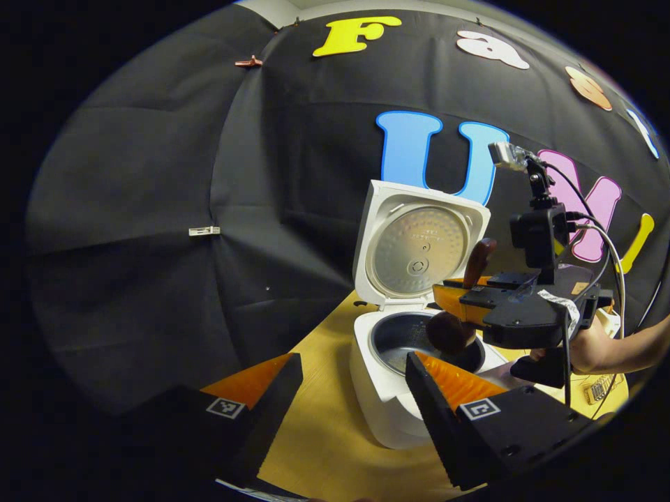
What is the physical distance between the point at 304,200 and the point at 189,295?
482 mm

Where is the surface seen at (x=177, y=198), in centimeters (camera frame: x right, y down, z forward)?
(-43.6, -16.6, 49.0)

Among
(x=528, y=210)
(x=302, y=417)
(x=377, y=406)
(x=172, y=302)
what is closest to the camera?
(x=377, y=406)

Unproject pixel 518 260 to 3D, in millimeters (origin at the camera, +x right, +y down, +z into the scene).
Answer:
(515, 25, 478)

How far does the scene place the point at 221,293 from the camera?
66.2 centimetres

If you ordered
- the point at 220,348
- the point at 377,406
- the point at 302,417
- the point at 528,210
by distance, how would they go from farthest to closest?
the point at 220,348 → the point at 528,210 → the point at 302,417 → the point at 377,406

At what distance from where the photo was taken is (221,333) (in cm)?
65.2

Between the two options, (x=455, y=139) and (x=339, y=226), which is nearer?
(x=455, y=139)

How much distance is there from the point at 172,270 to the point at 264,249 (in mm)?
311

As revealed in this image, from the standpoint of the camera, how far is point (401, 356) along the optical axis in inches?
15.95

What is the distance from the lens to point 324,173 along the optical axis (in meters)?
0.60

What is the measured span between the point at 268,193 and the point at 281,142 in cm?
18.8

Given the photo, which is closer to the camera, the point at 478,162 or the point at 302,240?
the point at 478,162

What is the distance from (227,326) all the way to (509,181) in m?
0.98

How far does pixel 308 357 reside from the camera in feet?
1.42

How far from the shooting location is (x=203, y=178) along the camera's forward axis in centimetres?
55.2

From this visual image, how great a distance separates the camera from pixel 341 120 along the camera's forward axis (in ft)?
1.69

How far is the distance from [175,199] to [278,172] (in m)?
0.33

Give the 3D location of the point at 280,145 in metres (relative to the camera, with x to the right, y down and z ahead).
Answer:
(-0.175, -0.368, 0.606)

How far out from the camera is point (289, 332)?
80.0cm

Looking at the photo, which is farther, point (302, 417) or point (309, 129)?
point (309, 129)

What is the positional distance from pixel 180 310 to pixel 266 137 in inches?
25.59

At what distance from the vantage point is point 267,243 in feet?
2.33
